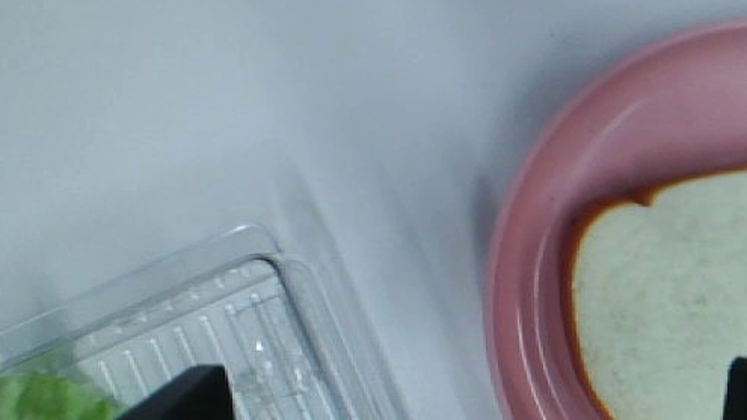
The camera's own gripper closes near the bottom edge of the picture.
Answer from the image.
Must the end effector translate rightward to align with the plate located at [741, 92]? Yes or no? yes
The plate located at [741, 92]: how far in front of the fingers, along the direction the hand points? roughly 17.9 cm
